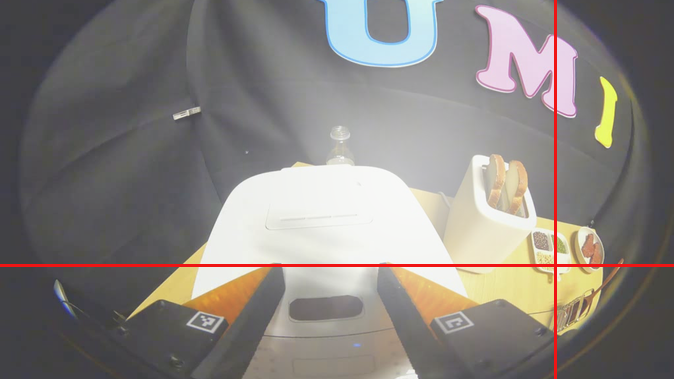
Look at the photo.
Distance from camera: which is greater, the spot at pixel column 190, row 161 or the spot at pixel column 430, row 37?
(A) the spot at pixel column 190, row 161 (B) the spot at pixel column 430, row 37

(A) the spot at pixel column 190, row 161

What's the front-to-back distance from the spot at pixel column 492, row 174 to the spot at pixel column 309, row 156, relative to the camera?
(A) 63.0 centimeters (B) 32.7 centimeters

(B) 32.7 centimeters

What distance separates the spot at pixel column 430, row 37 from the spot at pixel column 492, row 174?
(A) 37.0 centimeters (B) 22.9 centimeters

(A) 37.0 centimeters

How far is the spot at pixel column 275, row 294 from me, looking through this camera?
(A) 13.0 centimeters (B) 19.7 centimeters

(A) 13.0 centimeters

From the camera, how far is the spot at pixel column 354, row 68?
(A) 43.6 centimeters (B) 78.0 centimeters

(A) 43.6 centimeters

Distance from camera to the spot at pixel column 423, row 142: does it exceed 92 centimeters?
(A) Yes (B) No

(B) No

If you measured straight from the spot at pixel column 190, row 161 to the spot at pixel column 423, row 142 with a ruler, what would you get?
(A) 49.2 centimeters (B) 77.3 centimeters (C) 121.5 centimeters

(B) 77.3 centimeters

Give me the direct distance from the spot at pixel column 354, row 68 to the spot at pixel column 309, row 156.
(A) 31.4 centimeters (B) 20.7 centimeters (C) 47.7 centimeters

(A) 31.4 centimeters

